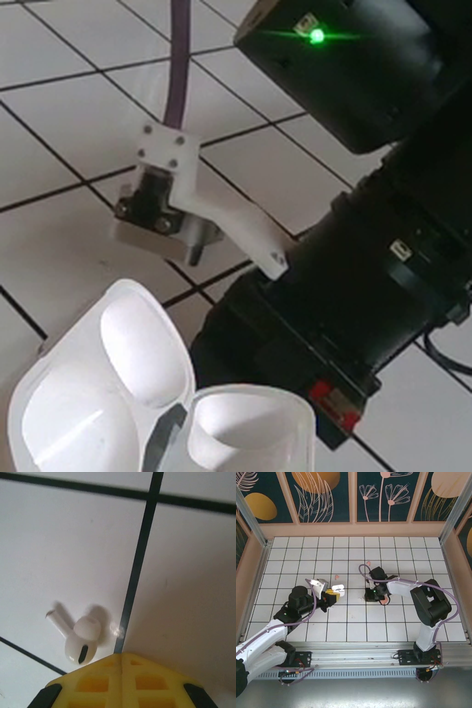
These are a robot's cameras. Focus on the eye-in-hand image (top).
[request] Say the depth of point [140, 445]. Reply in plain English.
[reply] It's 3.5 in away.
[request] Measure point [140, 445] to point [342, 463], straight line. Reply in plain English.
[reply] approx 11.4 in
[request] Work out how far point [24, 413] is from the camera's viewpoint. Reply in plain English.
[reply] The camera is 2.8 in from point [24, 413].
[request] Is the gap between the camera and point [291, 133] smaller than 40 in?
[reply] yes
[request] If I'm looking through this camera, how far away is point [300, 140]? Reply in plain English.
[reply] Somewhere near 23.3 in.
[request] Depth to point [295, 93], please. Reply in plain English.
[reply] 9.6 in.
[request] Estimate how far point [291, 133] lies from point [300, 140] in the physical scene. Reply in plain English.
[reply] My estimate is 0.4 in.
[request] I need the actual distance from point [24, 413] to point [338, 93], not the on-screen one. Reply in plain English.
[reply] Somewhere around 7.2 in.
